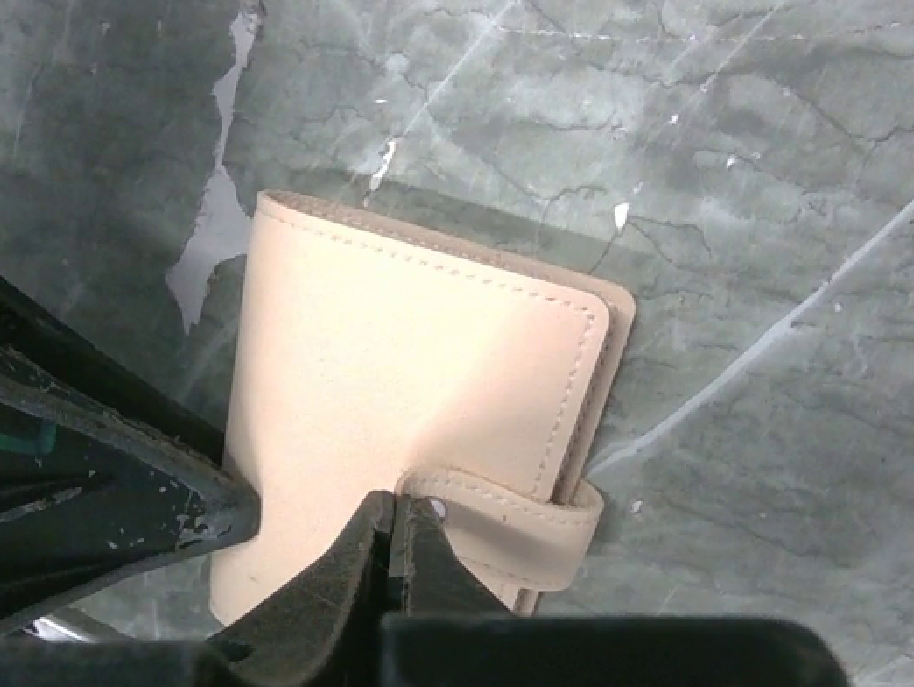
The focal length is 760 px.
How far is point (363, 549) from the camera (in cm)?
10.8
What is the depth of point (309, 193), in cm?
16.1
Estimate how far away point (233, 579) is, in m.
0.183
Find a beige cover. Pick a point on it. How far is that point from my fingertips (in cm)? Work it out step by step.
Where the fingertips would meet: at (401, 512), depth ≈ 14.9 cm
Beige cover: at (429, 349), depth ≈ 14.8 cm
Forward = object depth - fingertip depth = 14.8 - 14.9 = -0.1 cm
Right of the fingertips ≈ 0.6 cm
Down from the fingertips ≈ -3.2 cm
Straight-line distance = √(forward² + right² + down²) = √((-0.1)² + 0.6² + (-3.2)²) = 3.3 cm
